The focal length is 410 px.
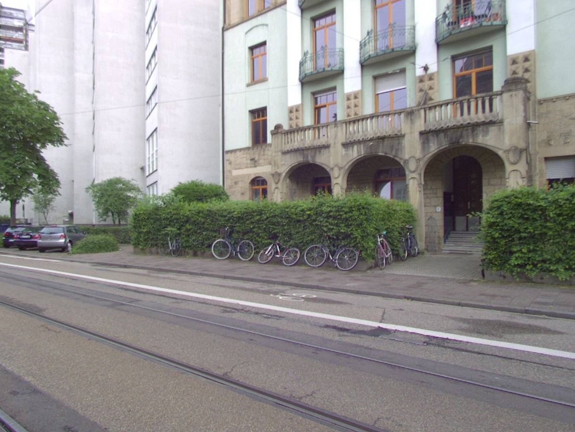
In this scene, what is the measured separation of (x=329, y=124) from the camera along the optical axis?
55.9ft

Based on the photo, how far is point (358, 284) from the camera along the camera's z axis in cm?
968

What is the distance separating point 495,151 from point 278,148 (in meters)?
8.46

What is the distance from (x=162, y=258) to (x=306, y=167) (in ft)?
25.6

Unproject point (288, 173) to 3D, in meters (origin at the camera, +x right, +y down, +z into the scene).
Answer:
(0.03, -1.85, 18.46)

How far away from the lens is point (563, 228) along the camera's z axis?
9.11 meters

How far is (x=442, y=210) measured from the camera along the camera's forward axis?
1592cm

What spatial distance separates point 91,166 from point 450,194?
1248 inches

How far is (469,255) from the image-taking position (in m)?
14.7

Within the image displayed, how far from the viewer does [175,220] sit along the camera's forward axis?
16.6 m

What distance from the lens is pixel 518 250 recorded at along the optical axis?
9.84 meters

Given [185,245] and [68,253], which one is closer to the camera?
[185,245]

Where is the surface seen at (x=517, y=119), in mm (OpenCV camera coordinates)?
(6958, -2851, 13137)

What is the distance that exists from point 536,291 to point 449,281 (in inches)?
68.9

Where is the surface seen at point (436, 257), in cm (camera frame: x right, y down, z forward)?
(495, 135, 1426)

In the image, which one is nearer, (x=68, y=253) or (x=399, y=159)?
(x=399, y=159)

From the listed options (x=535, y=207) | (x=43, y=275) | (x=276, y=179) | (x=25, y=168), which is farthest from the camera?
(x=25, y=168)

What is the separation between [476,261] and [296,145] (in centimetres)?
845

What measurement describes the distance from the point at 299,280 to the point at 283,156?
8965mm

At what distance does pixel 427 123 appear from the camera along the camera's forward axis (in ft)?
48.3

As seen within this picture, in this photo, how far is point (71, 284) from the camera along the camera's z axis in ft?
32.0

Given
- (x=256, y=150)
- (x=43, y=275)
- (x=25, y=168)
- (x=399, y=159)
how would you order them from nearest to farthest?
(x=43, y=275) < (x=399, y=159) < (x=256, y=150) < (x=25, y=168)

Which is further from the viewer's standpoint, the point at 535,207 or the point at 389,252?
the point at 389,252
